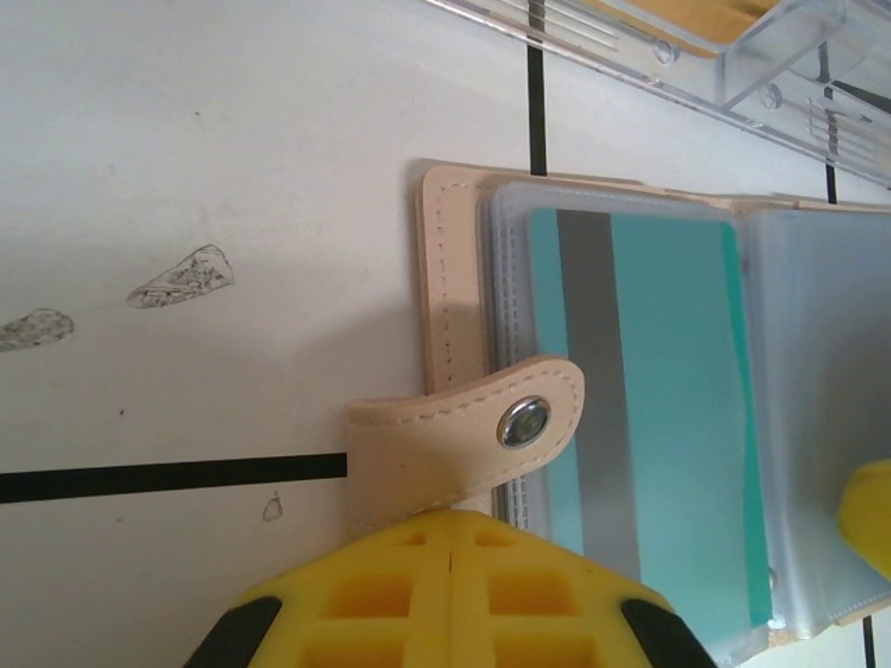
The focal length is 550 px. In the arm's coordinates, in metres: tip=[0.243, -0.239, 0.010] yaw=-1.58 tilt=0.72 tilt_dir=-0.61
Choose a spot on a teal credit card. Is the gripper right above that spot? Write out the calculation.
Teal credit card: at (655, 490)
Spot straight below the gripper: (441, 533)
Error right in the image ~ 0.041 m
Error up in the image ~ 0.006 m
Image right, in the arm's axes = (cos(yaw), sin(yaw)) = (cos(-1.58), sin(-1.58)) = (-0.009, -1.000)
Image up, in the arm's axes = (-sin(yaw), cos(yaw)) = (1.000, -0.009)
Move = error right * image right + error up * image up = 0.041 * (-0.009, -1.000) + 0.006 * (1.000, -0.009) = (0.006, -0.041) m
Goal = tip + move = (0.243, -0.239) + (0.006, -0.041) = (0.249, -0.280) m
Distance to move = sqrt(0.006**2 + (-0.041)**2) = 0.041 m
Lined up (within 0.02 m)? 0.041 >= 0.02, so no
